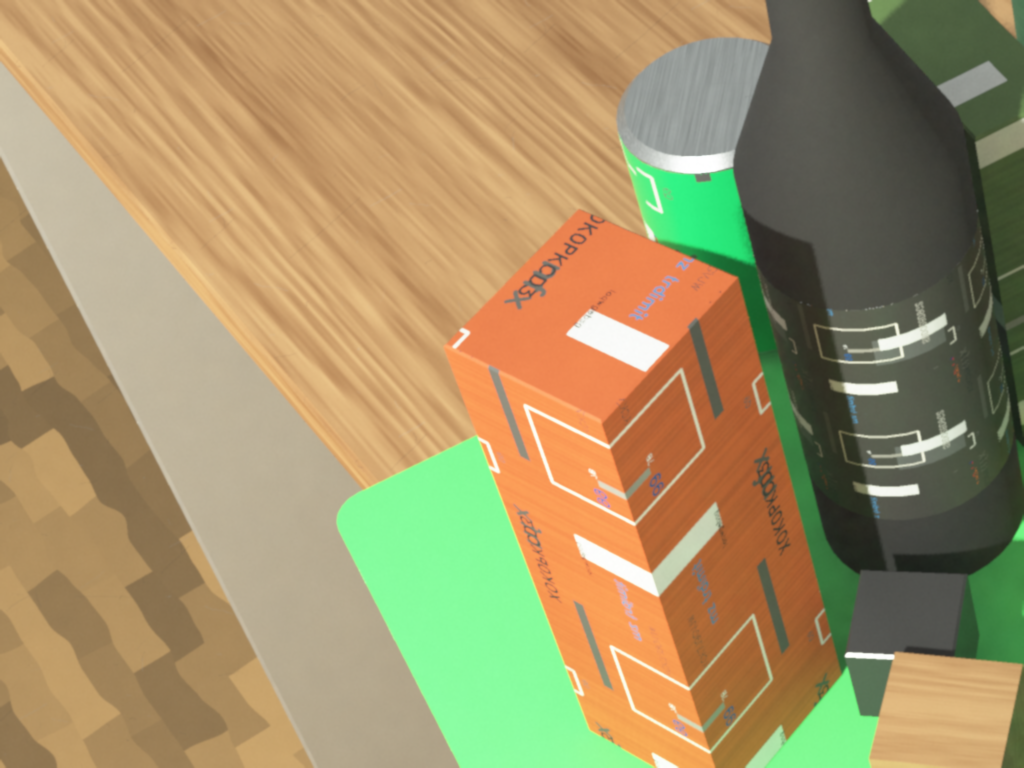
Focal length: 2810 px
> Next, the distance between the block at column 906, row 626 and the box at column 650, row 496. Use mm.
147 mm
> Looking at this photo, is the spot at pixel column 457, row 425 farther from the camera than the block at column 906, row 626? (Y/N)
Y
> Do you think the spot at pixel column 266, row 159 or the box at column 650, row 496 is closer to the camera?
the box at column 650, row 496
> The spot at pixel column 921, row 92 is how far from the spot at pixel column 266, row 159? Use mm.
455 mm
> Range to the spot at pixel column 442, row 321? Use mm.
1178 mm
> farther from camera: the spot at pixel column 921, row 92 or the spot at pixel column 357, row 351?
the spot at pixel column 357, row 351
